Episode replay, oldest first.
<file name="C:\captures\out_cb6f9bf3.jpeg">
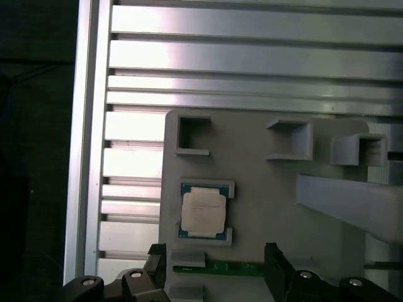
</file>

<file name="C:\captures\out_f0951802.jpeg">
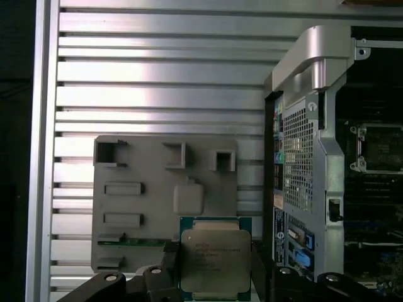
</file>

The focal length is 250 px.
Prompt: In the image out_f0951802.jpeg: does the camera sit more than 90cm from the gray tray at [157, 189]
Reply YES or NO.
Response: NO

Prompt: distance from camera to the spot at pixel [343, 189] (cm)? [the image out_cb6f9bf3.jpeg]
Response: around 17.9cm

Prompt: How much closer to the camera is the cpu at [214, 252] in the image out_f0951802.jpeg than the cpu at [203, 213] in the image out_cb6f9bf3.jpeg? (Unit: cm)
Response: 9.7cm

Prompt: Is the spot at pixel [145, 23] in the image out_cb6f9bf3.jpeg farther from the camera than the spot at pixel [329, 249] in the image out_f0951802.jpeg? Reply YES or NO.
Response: YES

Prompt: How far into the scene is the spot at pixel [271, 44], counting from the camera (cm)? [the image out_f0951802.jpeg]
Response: around 39.9cm

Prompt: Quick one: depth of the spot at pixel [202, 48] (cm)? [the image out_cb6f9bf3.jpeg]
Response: around 27.5cm

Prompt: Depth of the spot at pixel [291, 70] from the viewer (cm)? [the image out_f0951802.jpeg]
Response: around 27.2cm

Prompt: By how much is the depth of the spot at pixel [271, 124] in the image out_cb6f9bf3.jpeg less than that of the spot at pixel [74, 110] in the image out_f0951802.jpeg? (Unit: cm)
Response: 14.4cm

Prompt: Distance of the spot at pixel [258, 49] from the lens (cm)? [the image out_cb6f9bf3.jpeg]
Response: around 27.5cm

